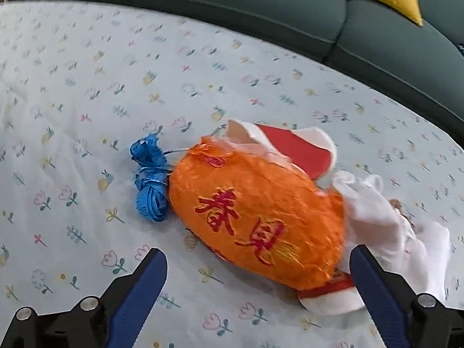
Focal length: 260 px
Side to side, the width of the orange bag is about eight centimetres.
